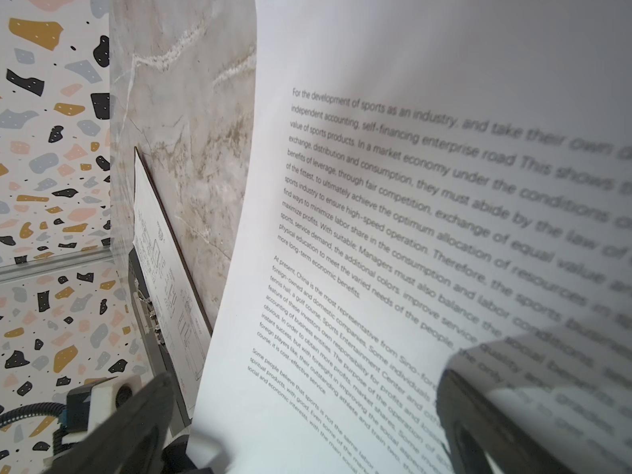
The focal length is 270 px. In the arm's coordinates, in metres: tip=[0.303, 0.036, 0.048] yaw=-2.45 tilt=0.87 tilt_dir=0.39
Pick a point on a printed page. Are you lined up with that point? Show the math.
Printed page: pixel (468, 216)
Going straight down, the gripper lands at: (367, 339)
Offset right in the picture ≈ 0.034 m
Offset up in the picture ≈ 0.056 m
Picture right, in the arm's axes = (cos(yaw), sin(yaw)) = (cos(-2.45), sin(-2.45)) = (-0.770, -0.638)
Picture up, in the arm's axes = (-sin(yaw), cos(yaw)) = (0.638, -0.770)
Move = offset right * picture right + offset up * picture up = 0.034 * (-0.770, -0.638) + 0.056 * (0.638, -0.770) = (0.010, -0.065) m
New position = tip + move = (0.303, 0.036) + (0.010, -0.065) = (0.313, -0.029) m
Length of the move = sqrt(0.010^2 + (-0.065)^2) = 0.066 m
Lined up (within 0.02 m)? 0.066 >= 0.02, so no
